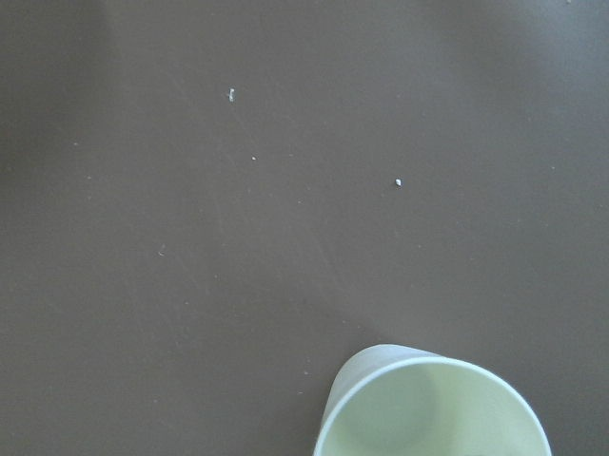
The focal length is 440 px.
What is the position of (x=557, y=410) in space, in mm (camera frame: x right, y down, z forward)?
(119, 85, 208)

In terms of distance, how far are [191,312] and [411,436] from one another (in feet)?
0.385

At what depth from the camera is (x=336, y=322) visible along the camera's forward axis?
0.210m

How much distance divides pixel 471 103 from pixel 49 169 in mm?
210

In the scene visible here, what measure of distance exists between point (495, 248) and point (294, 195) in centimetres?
10.0

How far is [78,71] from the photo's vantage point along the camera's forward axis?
0.717ft

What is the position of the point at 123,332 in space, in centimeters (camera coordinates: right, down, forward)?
(-8.5, 4.8, 20.8)

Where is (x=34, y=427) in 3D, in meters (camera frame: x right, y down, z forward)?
(-0.125, 0.092, 0.204)

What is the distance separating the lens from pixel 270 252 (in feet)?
0.696

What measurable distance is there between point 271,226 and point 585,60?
0.179 metres

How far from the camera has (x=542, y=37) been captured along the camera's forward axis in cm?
22.3

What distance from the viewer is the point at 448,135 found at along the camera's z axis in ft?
0.716

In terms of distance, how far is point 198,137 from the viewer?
21.7 cm

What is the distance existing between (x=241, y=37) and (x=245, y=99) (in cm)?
3.2

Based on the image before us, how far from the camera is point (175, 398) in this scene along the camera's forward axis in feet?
0.675

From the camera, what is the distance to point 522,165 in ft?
0.714

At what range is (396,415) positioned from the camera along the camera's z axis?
0.673ft

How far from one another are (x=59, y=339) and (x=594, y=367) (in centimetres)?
25.3
